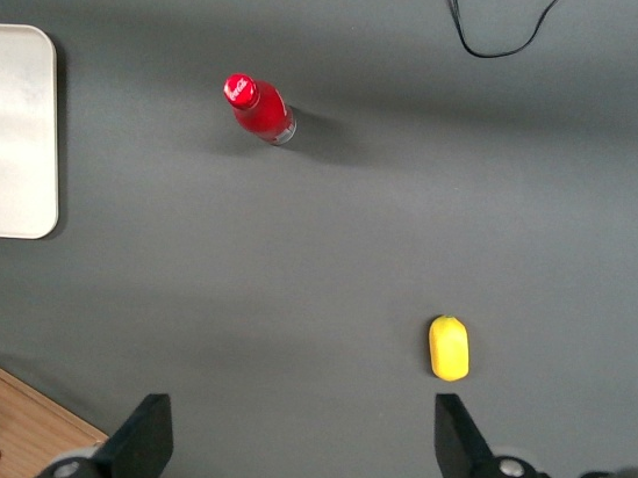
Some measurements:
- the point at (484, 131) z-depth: 56.1 centimetres
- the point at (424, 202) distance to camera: 57.3 centimetres
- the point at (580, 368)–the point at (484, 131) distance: 33.0 centimetres
